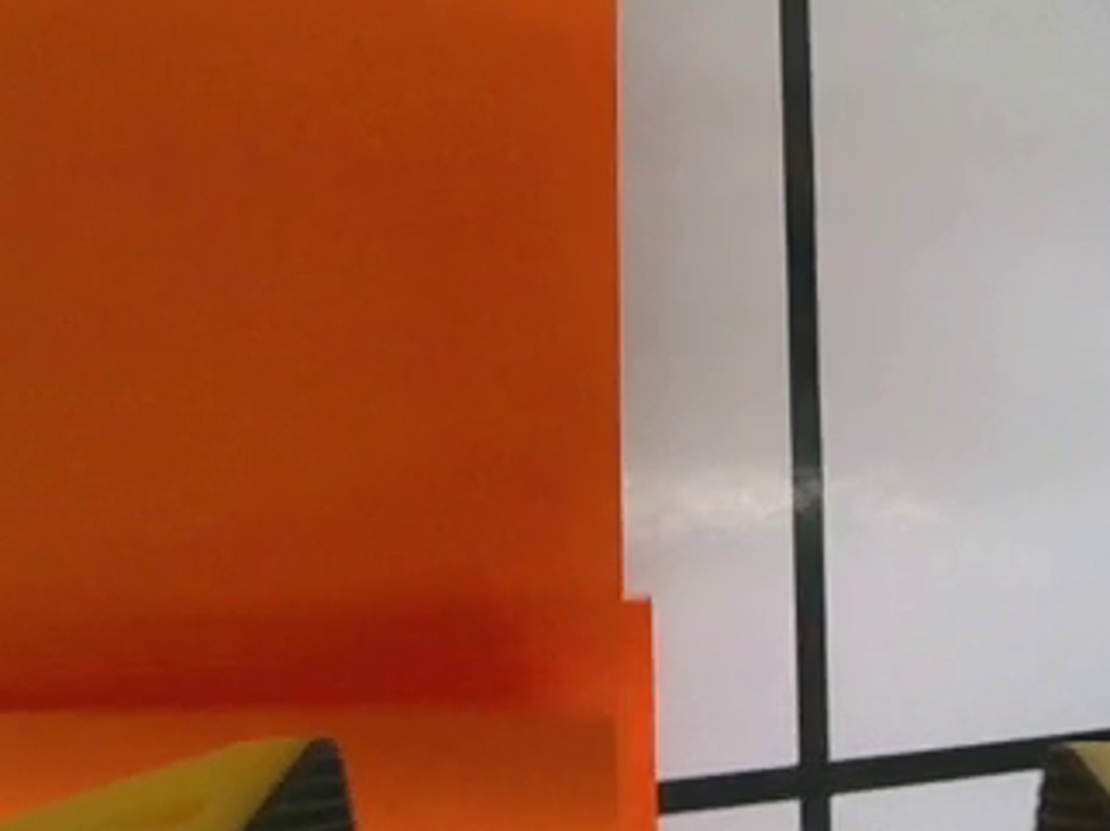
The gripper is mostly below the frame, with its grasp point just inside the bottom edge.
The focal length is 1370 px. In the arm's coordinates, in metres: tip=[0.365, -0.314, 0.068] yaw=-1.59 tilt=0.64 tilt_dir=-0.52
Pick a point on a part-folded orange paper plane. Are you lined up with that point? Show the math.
Part-folded orange paper plane: pixel (108, 43)
Where the gripper would land if lowered vertically: (527, 681)
Gap right in the picture: about -0.043 m
Gap up in the picture: about 0.065 m
Picture right, in the arm's axes = (cos(yaw), sin(yaw)) = (cos(-1.59), sin(-1.59)) = (-0.019, -1.000)
Picture up, in the arm's axes = (-sin(yaw), cos(yaw)) = (1.000, -0.019)
Move = gap right * picture right + gap up * picture up = -0.043 * (-0.019, -1.000) + 0.065 * (1.000, -0.019) = (0.066, 0.042) m
Target = tip + move = (0.365, -0.314) + (0.066, 0.042) = (0.431, -0.272) m
Length of the move = sqrt(0.066^2 + 0.042^2) = 0.078 m
Lined up (within 0.02 m)? 0.078 >= 0.02, so no
